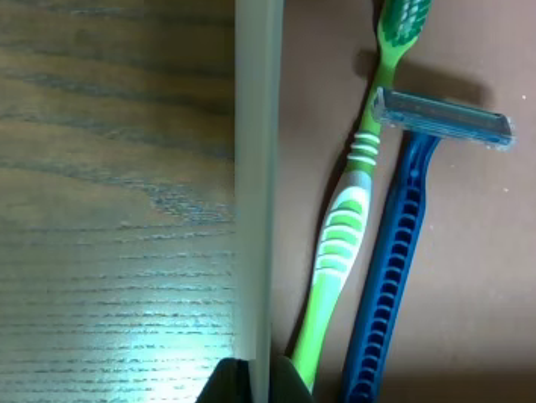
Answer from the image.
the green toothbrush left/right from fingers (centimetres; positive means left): -4.8
